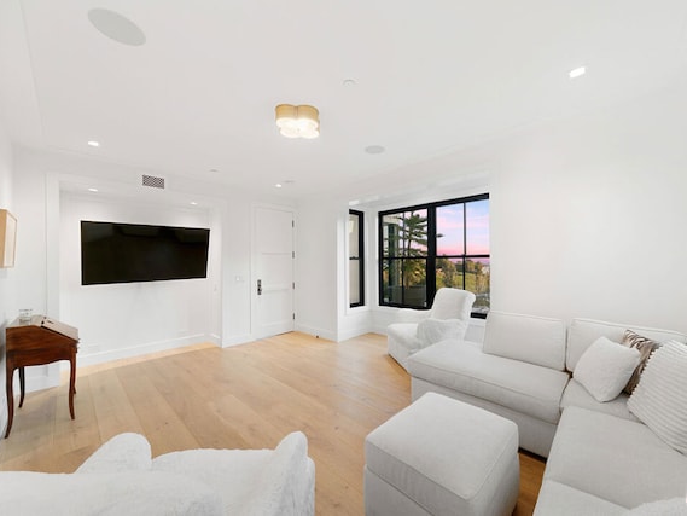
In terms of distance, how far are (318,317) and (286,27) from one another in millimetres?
4221

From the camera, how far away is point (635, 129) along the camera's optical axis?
2.20m

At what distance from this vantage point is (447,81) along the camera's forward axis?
2.02 meters

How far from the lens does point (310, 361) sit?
3909mm

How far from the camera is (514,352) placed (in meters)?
2.43

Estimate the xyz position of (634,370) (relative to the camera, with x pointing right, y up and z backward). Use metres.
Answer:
(1.75, -0.68, -1.69)

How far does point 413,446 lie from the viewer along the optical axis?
54.1 inches

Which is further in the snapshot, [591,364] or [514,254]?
[514,254]

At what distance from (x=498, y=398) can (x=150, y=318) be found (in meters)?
4.57

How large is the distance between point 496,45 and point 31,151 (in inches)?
175

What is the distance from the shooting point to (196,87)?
216 centimetres

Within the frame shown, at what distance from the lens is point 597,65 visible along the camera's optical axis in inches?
72.6

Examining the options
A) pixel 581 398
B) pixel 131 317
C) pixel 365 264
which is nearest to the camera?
pixel 581 398

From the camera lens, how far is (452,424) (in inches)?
59.2

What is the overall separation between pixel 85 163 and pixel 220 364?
9.27ft

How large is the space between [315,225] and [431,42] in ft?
12.3

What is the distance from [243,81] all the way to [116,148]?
6.89 ft

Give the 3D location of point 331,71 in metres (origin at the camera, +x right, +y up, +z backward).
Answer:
(-0.07, 1.21, -1.94)

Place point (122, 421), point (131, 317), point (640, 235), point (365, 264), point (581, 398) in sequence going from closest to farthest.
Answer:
1. point (581, 398)
2. point (640, 235)
3. point (122, 421)
4. point (131, 317)
5. point (365, 264)

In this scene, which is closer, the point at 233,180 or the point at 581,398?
the point at 581,398

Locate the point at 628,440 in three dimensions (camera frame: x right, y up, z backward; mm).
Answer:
(1356, -866, -1332)

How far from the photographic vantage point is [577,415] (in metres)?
1.58

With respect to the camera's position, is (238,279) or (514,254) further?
(238,279)
